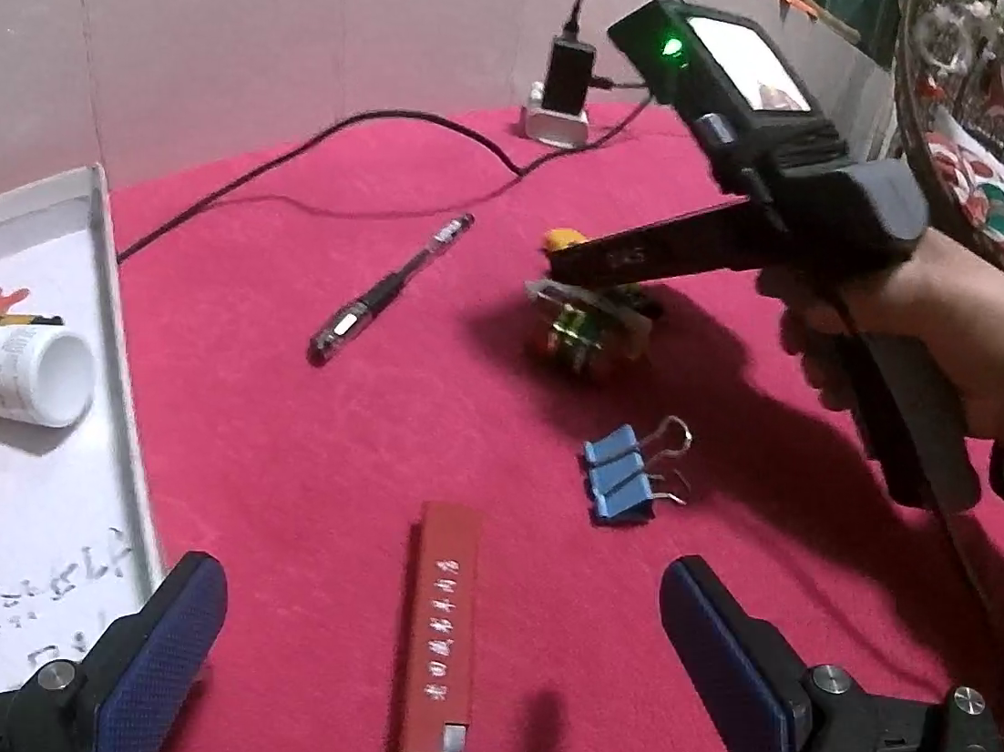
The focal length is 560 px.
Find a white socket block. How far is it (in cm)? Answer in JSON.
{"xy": [556, 126], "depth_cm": 43.5}
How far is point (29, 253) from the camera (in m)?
0.265
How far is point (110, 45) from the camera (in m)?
0.268
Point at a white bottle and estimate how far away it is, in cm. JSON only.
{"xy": [27, 376], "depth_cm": 15.2}
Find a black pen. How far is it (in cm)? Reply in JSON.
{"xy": [392, 289], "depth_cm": 25.4}
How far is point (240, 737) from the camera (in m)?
0.124
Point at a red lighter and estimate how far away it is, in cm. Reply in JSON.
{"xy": [439, 675], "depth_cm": 13.3}
